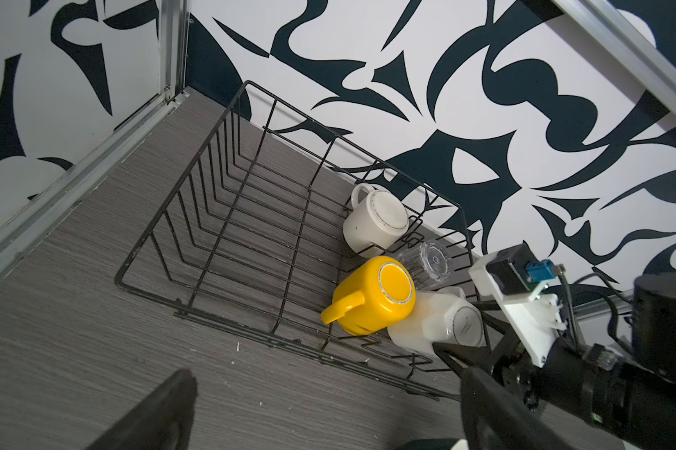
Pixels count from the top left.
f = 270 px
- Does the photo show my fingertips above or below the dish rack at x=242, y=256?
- Below.
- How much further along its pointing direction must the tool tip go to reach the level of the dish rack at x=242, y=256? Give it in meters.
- Roughly 0.276 m.
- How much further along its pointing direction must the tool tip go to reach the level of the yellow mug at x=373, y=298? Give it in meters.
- Roughly 0.190 m.
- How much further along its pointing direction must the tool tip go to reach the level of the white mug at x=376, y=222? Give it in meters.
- Roughly 0.315 m.
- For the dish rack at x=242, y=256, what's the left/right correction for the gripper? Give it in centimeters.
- Left by 11.5 cm.
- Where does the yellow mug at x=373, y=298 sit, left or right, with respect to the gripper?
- Right.
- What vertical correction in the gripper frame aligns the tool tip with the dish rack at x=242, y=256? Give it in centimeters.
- Down by 12.1 cm.
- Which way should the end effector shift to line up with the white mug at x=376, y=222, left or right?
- Right.
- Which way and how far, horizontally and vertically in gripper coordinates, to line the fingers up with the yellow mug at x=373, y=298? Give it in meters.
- Right by 0.060 m and down by 0.123 m.
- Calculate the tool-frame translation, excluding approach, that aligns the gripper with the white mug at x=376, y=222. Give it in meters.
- Right by 0.082 m and down by 0.089 m.
